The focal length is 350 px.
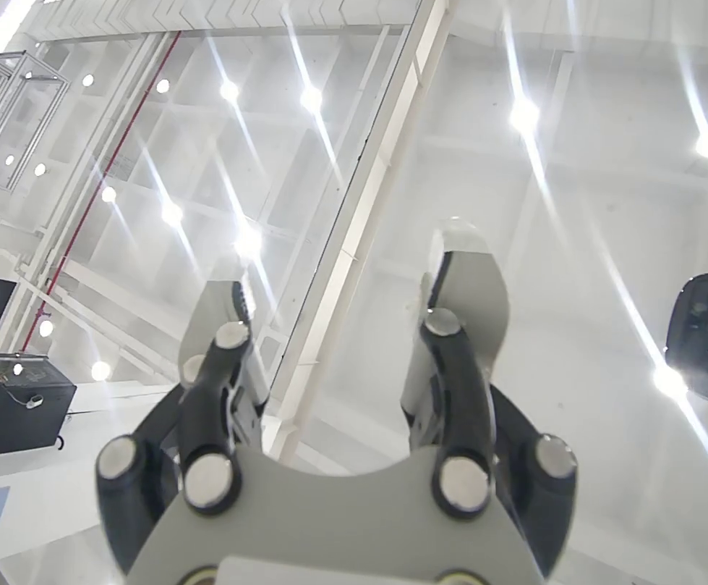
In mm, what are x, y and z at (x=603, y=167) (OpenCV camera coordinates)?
(1888, -936, 2605)

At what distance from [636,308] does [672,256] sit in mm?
461

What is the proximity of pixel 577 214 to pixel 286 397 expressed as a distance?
2.576m

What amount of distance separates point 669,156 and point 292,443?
11.620 ft

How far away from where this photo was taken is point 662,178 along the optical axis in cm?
246.1

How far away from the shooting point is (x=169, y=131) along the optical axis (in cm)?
418.8

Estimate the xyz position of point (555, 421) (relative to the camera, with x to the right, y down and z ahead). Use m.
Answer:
(1.296, 0.821, 2.414)

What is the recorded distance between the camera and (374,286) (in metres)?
3.078

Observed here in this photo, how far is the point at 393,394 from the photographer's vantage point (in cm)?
279.9

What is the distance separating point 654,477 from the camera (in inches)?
87.44

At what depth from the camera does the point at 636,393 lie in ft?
7.693

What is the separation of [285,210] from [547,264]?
91.43 inches

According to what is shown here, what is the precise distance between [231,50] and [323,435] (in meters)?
4.730

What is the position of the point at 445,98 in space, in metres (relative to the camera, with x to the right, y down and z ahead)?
(0.932, -1.932, 3.307)

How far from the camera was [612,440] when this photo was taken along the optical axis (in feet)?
7.636

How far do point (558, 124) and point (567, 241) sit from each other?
996 millimetres

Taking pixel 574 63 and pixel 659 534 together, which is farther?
pixel 574 63

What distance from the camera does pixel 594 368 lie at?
2.444 meters

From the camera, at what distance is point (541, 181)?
9.032 feet
